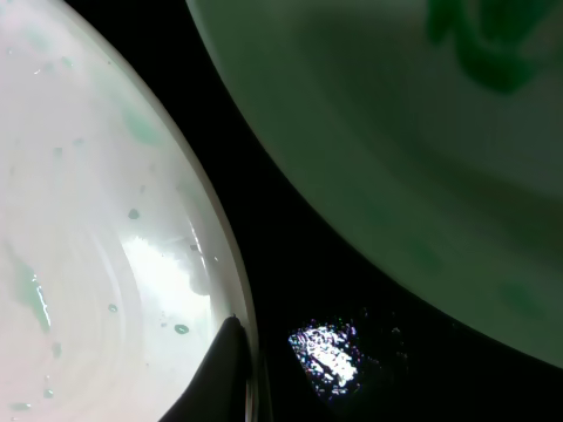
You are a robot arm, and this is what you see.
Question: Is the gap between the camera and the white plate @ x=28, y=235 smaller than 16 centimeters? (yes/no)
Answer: Yes.

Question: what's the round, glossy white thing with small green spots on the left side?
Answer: It looks like a white plate or shallow dish with green specks.

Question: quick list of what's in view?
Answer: two round dishes, dark gripper tip, black surface

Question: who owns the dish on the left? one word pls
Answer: Unknown

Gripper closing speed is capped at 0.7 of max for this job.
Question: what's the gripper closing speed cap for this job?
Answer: The gripper closing speed is capped at 0.7 of max.

